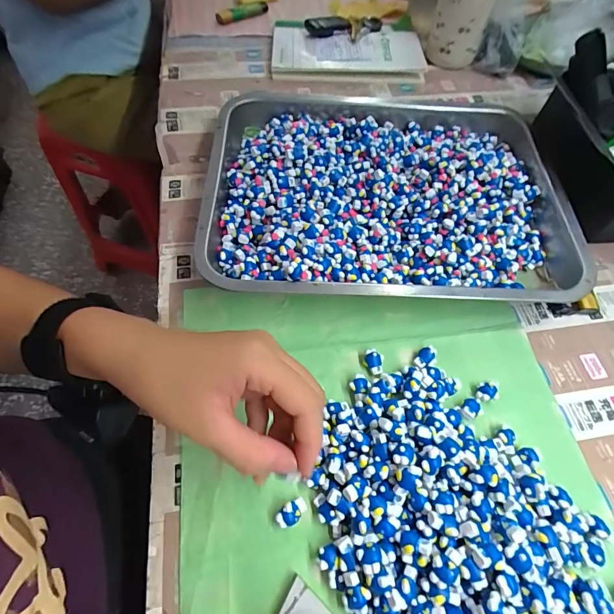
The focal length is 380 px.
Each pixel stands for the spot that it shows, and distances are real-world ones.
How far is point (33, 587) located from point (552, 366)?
0.38 m

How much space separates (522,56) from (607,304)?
1.092ft

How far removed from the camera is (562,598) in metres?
0.23

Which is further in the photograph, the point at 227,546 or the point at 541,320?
the point at 541,320

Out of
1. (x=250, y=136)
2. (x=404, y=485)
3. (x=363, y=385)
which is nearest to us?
(x=404, y=485)

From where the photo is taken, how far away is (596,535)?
25.6cm

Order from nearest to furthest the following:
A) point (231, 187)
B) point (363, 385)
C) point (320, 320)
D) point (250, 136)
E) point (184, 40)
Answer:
point (363, 385)
point (320, 320)
point (231, 187)
point (250, 136)
point (184, 40)

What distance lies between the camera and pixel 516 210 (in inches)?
14.92

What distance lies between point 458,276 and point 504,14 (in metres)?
0.35

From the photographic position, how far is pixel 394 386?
297 mm

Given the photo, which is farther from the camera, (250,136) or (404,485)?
(250,136)

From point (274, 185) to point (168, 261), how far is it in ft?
0.41

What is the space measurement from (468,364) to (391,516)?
0.14 m

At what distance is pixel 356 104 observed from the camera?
0.43 meters

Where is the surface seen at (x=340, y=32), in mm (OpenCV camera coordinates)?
(44, -360, 494)

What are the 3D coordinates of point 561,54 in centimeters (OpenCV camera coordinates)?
(32.1, -31.7, 47.4)

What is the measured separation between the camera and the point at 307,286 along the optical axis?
0.995 ft

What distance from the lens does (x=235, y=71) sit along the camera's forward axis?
51.0cm

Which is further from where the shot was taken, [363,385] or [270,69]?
[270,69]

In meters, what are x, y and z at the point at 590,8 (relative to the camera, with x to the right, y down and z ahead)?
(0.331, -0.349, 0.440)

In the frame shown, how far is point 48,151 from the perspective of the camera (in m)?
0.89

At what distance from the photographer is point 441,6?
45.3 cm

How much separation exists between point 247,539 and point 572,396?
0.28 meters
